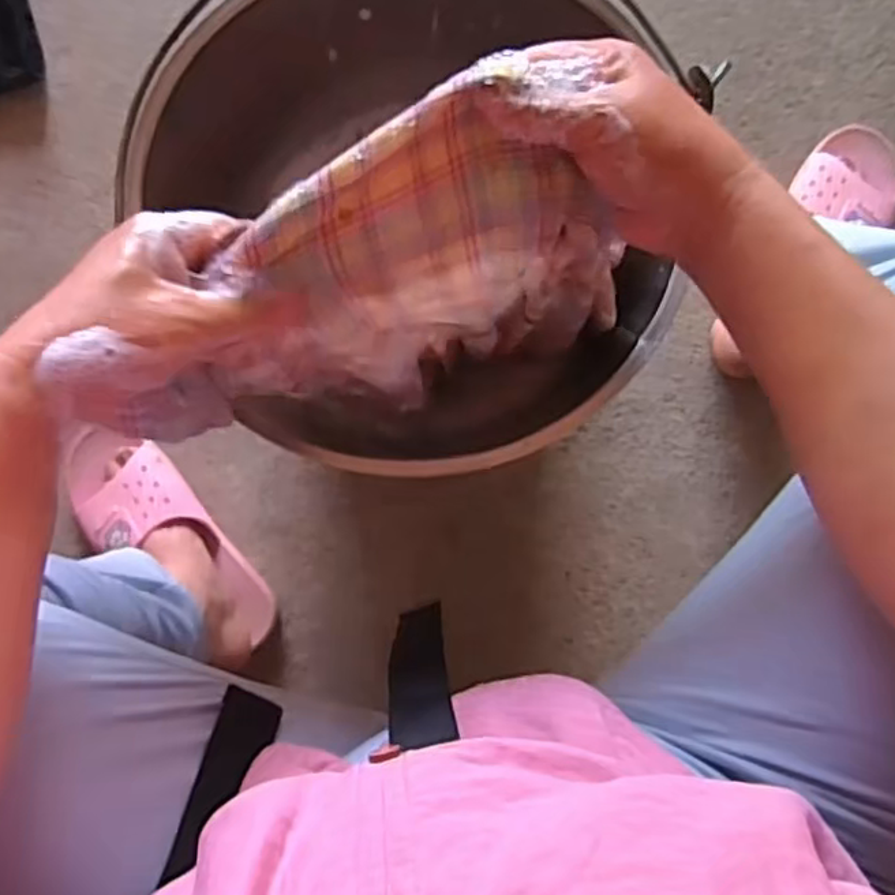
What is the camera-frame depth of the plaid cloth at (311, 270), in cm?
42.1
